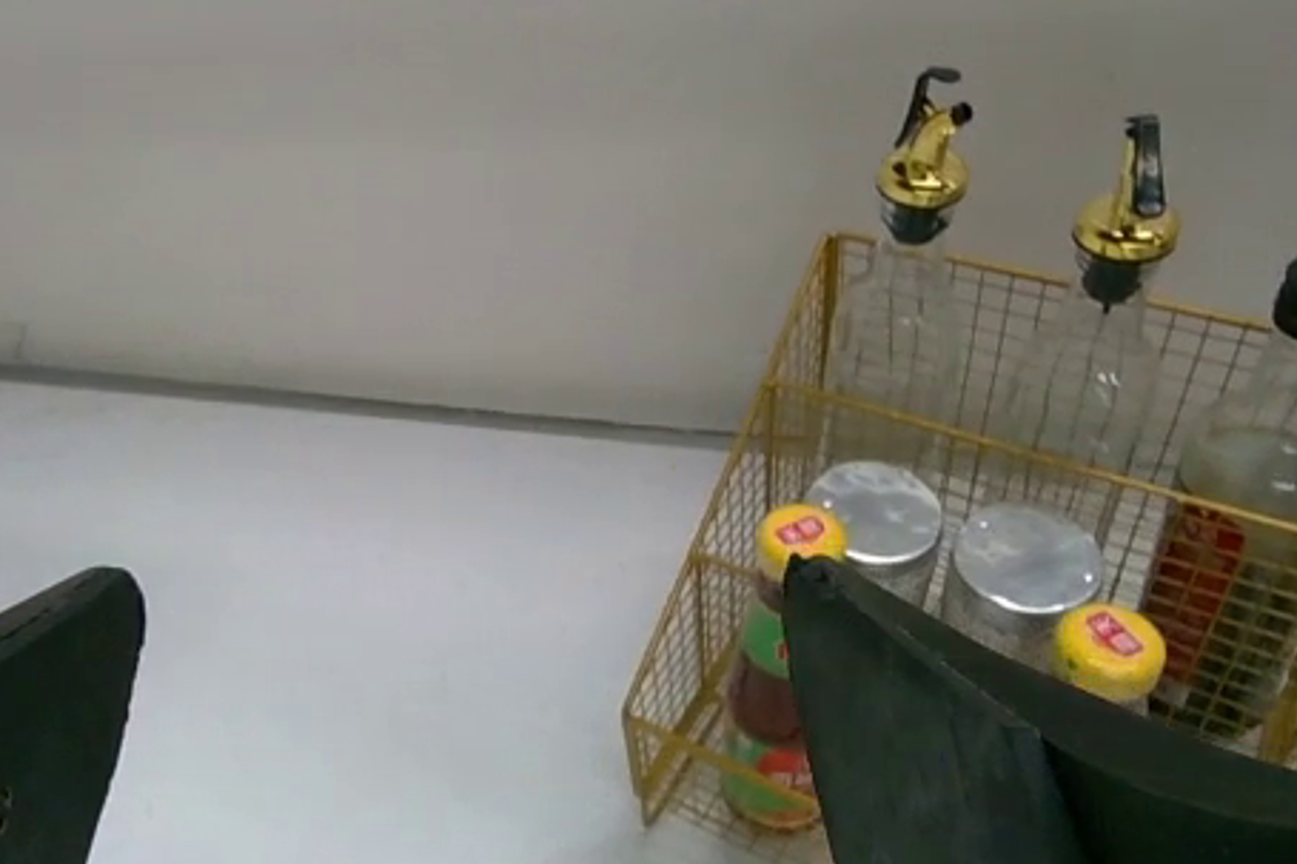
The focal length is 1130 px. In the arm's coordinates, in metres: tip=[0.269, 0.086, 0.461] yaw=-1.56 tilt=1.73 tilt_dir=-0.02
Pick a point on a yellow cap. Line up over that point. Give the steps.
Yellow cap: pixel (1110, 651)
Spot straight below the gripper: below the picture
Gap right in the picture ≈ 0.174 m
Gap up in the picture ≈ 0.135 m
Picture right, in the arm's axes = (cos(yaw), sin(yaw)) = (cos(-1.56), sin(-1.56)) = (0.011, -1.000)
Picture up, in the arm's axes = (-sin(yaw), cos(yaw)) = (1.000, 0.011)
Move = gap right × picture right + gap up × picture up = 0.174 × (0.011, -1.000) + 0.135 × (1.000, 0.011) = (0.137, -0.173) m
Goal = tip + move = (0.269, 0.086) + (0.137, -0.173) = (0.406, -0.087) m
Distance to move = √(0.137² + (-0.173)²) = 0.221 m
Lined up before moving (within 0.02 m)? 0.221 ≥ 0.02, so no
